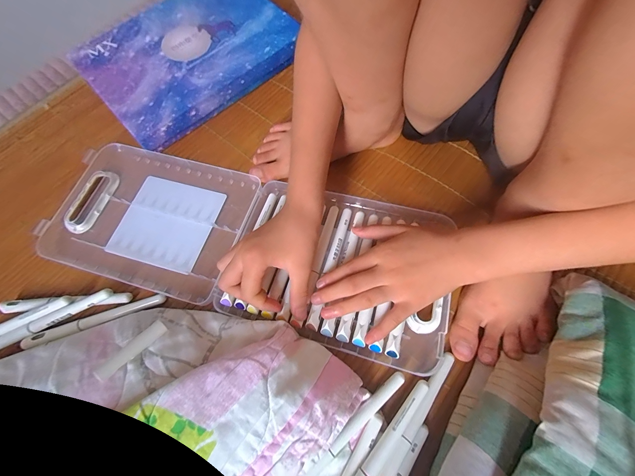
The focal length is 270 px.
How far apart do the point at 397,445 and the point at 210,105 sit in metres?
0.41

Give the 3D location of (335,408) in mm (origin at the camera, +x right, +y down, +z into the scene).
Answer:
(13, 123, 195)

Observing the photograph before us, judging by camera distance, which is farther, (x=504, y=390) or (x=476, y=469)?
(x=504, y=390)

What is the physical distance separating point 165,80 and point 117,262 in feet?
0.78

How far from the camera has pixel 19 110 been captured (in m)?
0.38

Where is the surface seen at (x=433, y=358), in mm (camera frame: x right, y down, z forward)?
(106, 110, 246)

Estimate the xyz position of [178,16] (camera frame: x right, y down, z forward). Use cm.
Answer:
(-19.7, -31.5, 38.4)

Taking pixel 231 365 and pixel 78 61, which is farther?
pixel 78 61

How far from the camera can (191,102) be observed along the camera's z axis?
1.109 feet

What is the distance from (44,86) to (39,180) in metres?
0.16

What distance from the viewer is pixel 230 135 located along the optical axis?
365mm

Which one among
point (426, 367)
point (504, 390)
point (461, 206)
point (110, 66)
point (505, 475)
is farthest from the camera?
point (110, 66)

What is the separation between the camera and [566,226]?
0.590 feet

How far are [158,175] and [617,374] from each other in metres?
0.46

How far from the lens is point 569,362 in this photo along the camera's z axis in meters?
0.18

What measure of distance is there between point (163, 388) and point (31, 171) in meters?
0.36

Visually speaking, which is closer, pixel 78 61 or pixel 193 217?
pixel 193 217

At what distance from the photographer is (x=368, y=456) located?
8.05 inches

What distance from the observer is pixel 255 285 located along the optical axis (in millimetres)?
227

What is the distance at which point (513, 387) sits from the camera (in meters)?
0.20

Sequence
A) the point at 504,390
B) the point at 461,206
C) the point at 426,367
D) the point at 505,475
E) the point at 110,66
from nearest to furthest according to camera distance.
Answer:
the point at 505,475 → the point at 504,390 → the point at 426,367 → the point at 461,206 → the point at 110,66

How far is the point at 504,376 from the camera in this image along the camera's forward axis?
0.21 meters

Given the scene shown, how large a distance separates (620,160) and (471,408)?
0.19 metres
